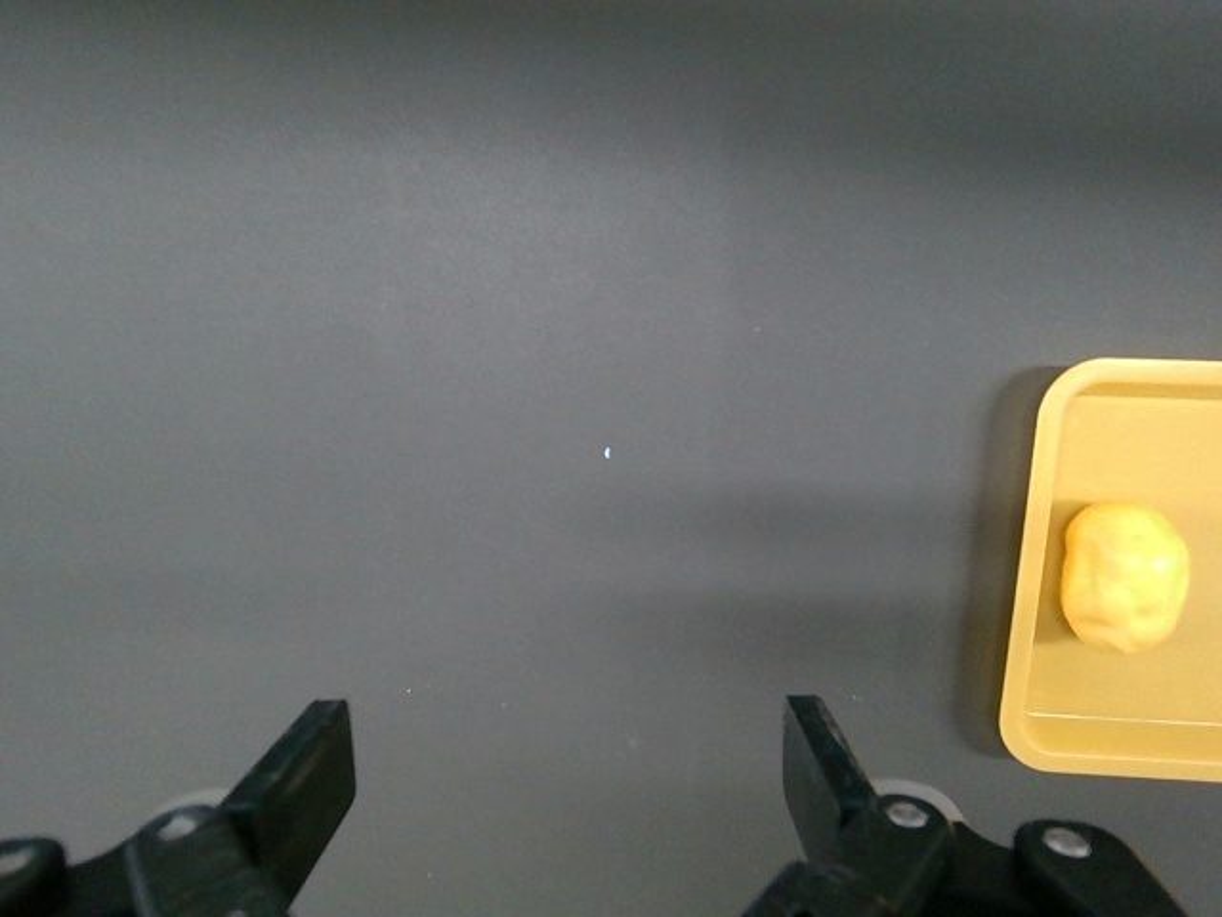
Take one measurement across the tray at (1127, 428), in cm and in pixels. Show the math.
True span: about 26.4 cm
Edges: (1111, 360), (1111, 774)
Span in pixels = 774 - 360 = 414 px
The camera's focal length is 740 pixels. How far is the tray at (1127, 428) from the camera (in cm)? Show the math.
Distance = focal length * true span / span in pixels = 740 * 26.4 / 414 = 47.2 cm
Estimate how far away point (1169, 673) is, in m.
0.481
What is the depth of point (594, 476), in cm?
48.4
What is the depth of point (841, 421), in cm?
46.9
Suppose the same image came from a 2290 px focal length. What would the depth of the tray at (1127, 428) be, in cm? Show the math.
Distance = focal length * true span / span in pixels = 2290 * 26.4 / 414 = 146.0 cm
